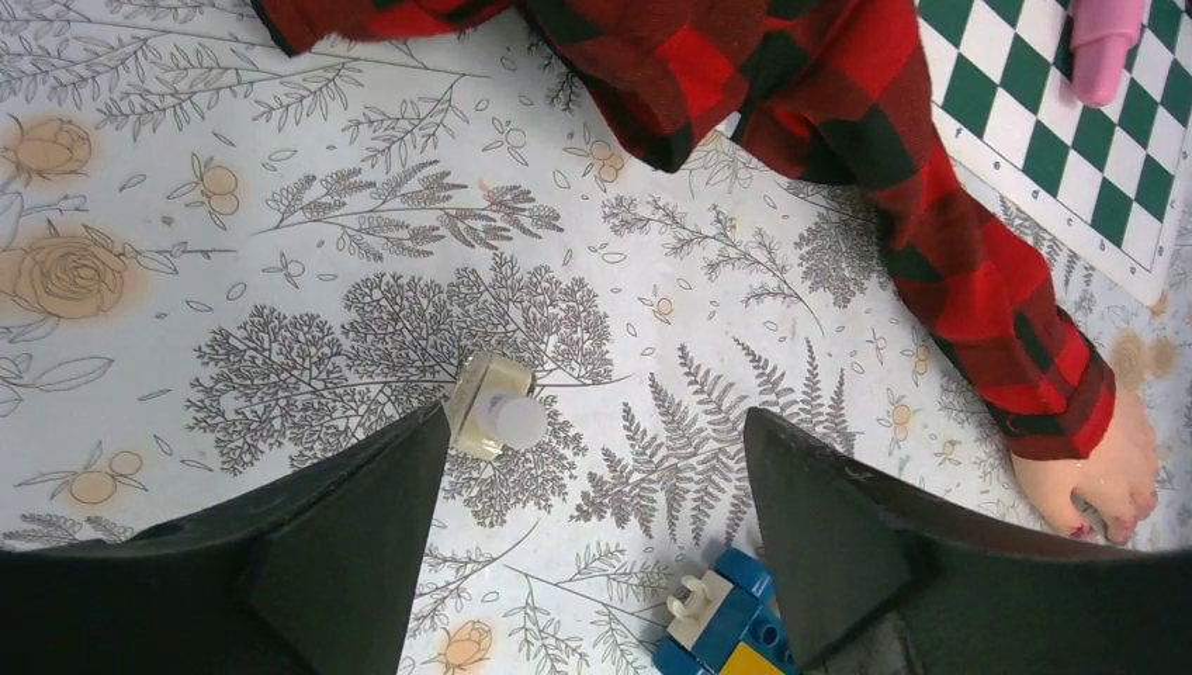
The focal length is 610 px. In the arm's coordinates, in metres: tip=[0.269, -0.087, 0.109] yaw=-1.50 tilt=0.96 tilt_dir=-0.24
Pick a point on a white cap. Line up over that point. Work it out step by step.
White cap: pixel (515, 415)
Spot straight below the gripper: (545, 408)
Offset right in the image ≈ -0.009 m
Offset up in the image ≈ -0.002 m
Image right, in the arm's axes = (cos(yaw), sin(yaw)) = (cos(-1.50), sin(-1.50)) = (0.071, -0.997)
Image up, in the arm's axes = (-sin(yaw), cos(yaw)) = (0.997, 0.071)
Move = offset right × image right + offset up × image up = -0.009 × (0.071, -0.997) + (-0.002) × (0.997, 0.071) = (-0.003, 0.009) m
Target = tip + move = (0.269, -0.087) + (-0.003, 0.009) = (0.266, -0.078) m
Distance to move = √((-0.003)² + 0.009²) = 0.009 m
Lined up already (within 0.02 m)? 0.009 < 0.02, so yes
